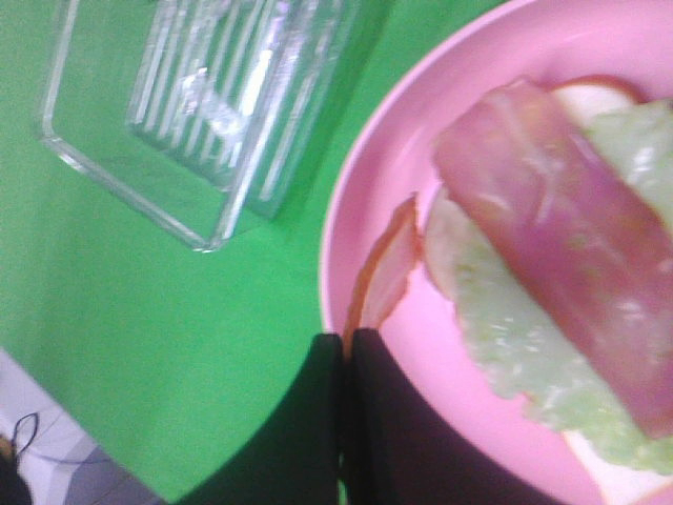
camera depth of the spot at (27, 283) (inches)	14.8
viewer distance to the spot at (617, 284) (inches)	6.5
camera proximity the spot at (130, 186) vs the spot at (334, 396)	spot at (334, 396)
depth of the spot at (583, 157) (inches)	6.6
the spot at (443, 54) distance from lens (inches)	7.2
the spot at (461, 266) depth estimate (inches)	7.3
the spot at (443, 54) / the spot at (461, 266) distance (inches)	2.9
